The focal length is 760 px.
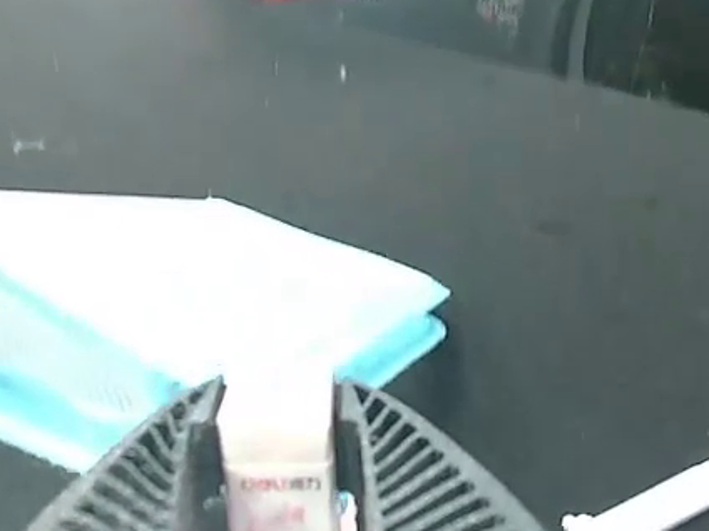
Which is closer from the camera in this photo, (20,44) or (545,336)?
(545,336)

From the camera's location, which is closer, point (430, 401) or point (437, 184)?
point (430, 401)

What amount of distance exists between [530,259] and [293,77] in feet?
0.59

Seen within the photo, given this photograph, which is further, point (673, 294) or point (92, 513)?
point (673, 294)

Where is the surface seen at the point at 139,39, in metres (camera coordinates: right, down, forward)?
(-0.131, -0.138, 0.460)

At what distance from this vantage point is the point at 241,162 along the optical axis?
1.256 feet

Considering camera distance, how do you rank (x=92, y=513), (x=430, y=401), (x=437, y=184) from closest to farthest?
(x=92, y=513) → (x=430, y=401) → (x=437, y=184)

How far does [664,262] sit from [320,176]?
0.538ft

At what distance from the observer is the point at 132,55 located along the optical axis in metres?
0.45

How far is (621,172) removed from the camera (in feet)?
1.25

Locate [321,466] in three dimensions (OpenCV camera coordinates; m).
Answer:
(-0.005, 0.031, 0.115)

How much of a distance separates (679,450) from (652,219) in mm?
121

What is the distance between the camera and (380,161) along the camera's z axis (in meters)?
0.39

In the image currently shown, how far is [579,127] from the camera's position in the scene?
0.41 meters

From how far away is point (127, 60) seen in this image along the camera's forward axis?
443 mm

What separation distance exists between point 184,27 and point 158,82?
0.199ft

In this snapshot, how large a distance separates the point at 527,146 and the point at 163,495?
13.08 inches

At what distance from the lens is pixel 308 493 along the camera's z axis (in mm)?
117

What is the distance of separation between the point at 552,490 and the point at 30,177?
28.1 centimetres

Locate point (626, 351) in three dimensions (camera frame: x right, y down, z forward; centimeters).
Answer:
(10.9, 3.5, 30.8)

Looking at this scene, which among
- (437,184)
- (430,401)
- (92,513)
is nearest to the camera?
(92,513)

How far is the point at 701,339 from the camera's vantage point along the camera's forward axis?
0.31 metres

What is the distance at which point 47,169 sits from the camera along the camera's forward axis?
1.234 feet
